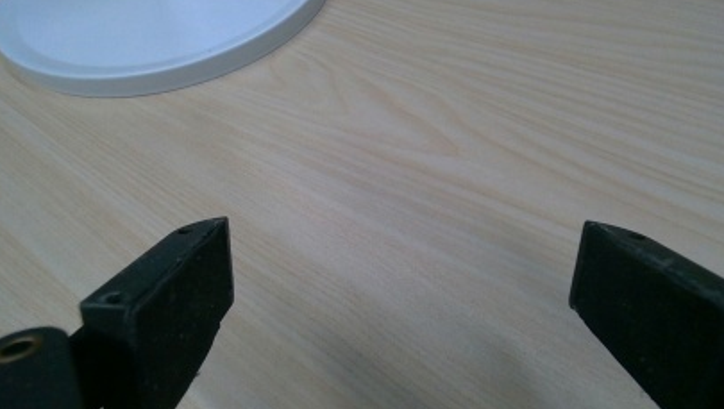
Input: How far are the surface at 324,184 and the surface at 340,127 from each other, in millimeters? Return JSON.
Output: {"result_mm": 33}
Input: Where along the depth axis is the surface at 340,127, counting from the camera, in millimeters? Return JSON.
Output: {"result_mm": 179}
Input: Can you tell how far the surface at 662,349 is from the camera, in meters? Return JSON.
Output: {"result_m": 0.066}
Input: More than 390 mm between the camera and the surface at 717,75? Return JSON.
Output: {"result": false}
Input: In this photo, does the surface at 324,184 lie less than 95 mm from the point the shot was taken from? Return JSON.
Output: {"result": false}
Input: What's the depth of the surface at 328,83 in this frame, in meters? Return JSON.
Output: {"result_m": 0.197}
